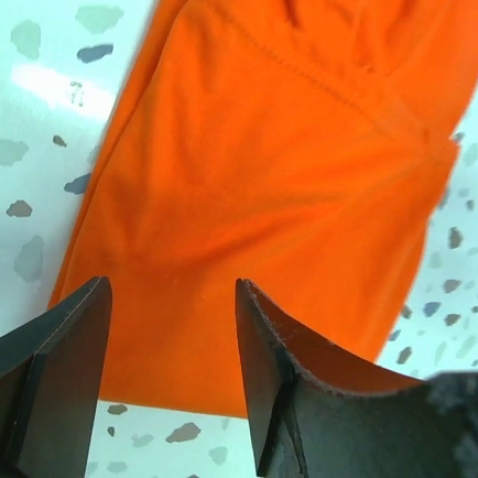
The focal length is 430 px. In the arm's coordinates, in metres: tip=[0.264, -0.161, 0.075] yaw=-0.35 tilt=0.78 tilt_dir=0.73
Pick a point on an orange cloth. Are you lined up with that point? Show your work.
Orange cloth: at (278, 153)
Spot straight below the gripper: (123, 250)
Offset right in the image ~ 0.078 m
Offset up in the image ~ 0.044 m
Image right, in the arm's axes = (cos(yaw), sin(yaw)) = (cos(-0.35), sin(-0.35)) = (0.939, -0.343)
Image up, in the arm's axes = (-sin(yaw), cos(yaw)) = (0.343, 0.939)
Move = offset right * image right + offset up * image up = 0.078 * (0.939, -0.343) + 0.044 * (0.343, 0.939) = (0.088, 0.015) m
Target = tip + move = (0.264, -0.161) + (0.088, 0.015) = (0.352, -0.146) m
Distance to move = sqrt(0.088**2 + 0.015**2) = 0.089 m
Lined up (within 0.02 m)? 0.089 >= 0.02, so no
